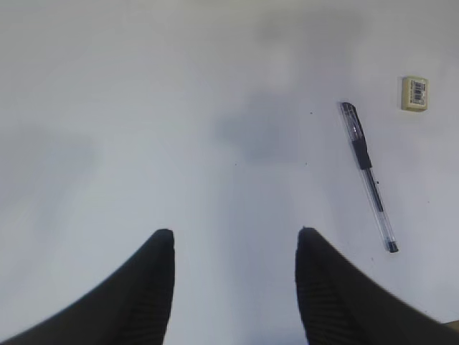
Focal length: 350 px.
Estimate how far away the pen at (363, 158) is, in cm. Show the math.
Actual size ≈ 15.2 cm
Opposite edges: (346, 102), (392, 252)
Size in pixels = √((392 - 346)² + (252 - 102)²) = 157 px
Distance = focal length · actual size / size in pixels = 350 · 15.2 / 157 = 33.9 cm
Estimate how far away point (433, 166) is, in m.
0.36
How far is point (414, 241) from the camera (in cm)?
35.1
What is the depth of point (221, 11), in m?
0.35
